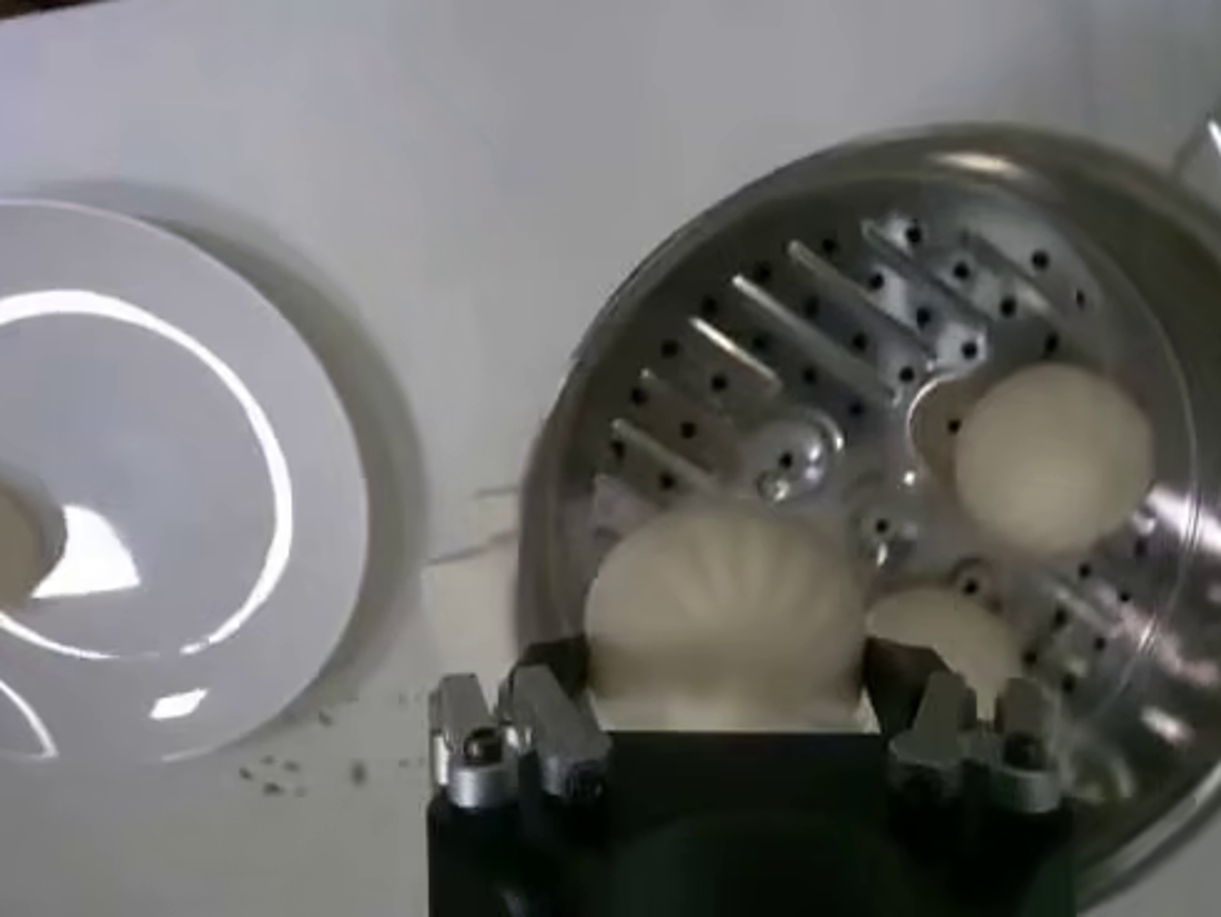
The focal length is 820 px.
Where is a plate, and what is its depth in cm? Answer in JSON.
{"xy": [98, 375], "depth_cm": 44.5}
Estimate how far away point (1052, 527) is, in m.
0.32
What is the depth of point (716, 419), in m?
0.34
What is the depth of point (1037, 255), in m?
0.34
